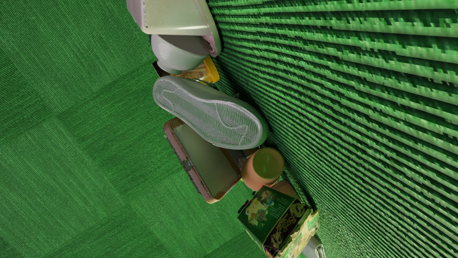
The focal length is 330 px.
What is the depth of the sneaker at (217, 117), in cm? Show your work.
Edge pixels: (153, 89), (266, 138)
Physical size across the line of sight ≈ 22.8 cm
Size in the image = √((266 - 153)² + (138 - 89)²) = 123 px
Distance from the camera = focal length × physical size / size in the image = 330 × 22.8 / 123 = 61.2 cm
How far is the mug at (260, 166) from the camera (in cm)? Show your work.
Edge pixels: (279, 151), (246, 185)
Physical size across the line of sight ≈ 9.0 cm
Size in the image = √((279 - 246)² + (185 - 151)²) = 47 px
Distance from the camera = focal length × physical size / size in the image = 330 × 9.0 / 47 = 63.2 cm
